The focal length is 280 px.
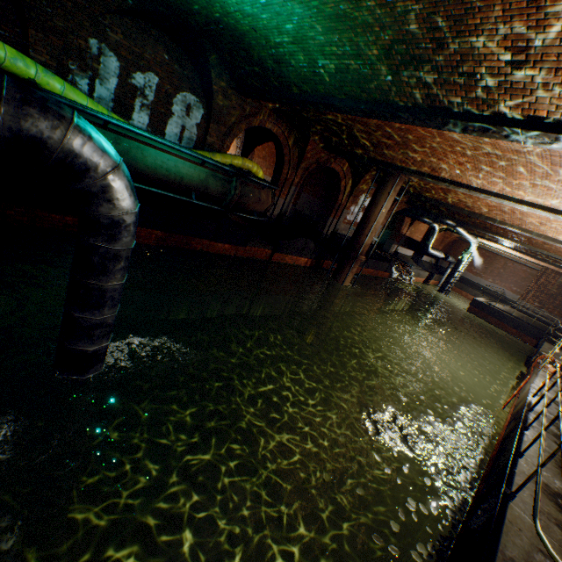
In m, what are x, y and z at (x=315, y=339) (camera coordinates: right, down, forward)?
(1.93, 3.26, 15.66)

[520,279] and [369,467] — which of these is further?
[520,279]

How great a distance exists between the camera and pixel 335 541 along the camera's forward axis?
6789 millimetres

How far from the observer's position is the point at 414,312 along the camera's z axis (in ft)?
100

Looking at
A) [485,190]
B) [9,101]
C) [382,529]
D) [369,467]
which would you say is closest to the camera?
[9,101]

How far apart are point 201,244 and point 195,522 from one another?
8.01 meters

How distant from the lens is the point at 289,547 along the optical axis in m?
6.48

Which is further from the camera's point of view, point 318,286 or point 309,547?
point 318,286

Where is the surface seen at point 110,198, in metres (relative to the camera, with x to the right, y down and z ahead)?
(-1.85, -0.89, 3.04)

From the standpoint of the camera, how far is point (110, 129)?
566cm

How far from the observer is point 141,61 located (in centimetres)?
855

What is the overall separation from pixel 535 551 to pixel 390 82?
22.1ft

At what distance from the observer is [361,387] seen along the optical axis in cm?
1441

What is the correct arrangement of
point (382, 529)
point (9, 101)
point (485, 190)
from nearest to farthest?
point (9, 101) < point (382, 529) < point (485, 190)

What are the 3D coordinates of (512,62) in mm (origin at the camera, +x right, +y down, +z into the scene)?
(2897, -2732, 3518)

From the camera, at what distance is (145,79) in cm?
882

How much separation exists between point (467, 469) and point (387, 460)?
3.10 m

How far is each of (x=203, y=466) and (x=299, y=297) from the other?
10.1 m

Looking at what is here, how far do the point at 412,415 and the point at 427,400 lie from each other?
2.54m

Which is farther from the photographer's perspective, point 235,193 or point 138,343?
point 138,343

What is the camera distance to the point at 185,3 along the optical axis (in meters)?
5.97

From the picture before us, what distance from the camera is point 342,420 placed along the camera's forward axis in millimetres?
11367

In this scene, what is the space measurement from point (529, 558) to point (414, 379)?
16.4m
